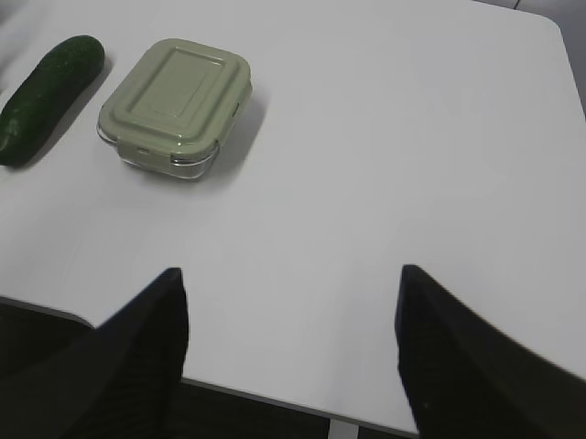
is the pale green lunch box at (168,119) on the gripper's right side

no

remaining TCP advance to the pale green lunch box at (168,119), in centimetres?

27.7

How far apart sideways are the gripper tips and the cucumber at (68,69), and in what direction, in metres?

0.207 to the left

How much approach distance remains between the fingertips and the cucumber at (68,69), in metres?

0.357

